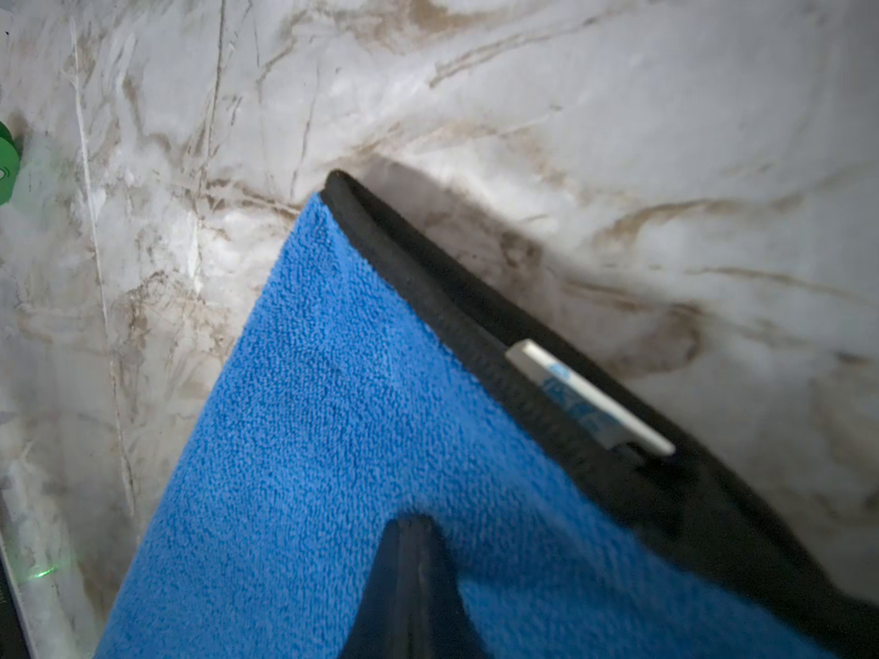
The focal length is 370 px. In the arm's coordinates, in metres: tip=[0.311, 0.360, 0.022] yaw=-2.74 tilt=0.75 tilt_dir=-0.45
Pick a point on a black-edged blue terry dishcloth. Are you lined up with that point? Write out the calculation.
Black-edged blue terry dishcloth: at (349, 457)
Spot straight below the gripper: (423, 530)
Offset right in the picture ≈ -0.019 m
Offset up in the picture ≈ 0.017 m
Picture right, in the arm's axes = (cos(yaw), sin(yaw)) = (cos(-2.74), sin(-2.74)) = (-0.920, -0.391)
Picture up, in the arm's axes = (-sin(yaw), cos(yaw)) = (0.391, -0.920)
Move = offset right * picture right + offset up * picture up = -0.019 * (-0.920, -0.391) + 0.017 * (0.391, -0.920) = (0.024, -0.008) m
Goal = tip + move = (0.311, 0.360) + (0.024, -0.008) = (0.335, 0.352) m
Distance to move = sqrt(0.024^2 + (-0.008)^2) = 0.025 m
Lined up (within 0.02 m)? 0.025 >= 0.02, so no
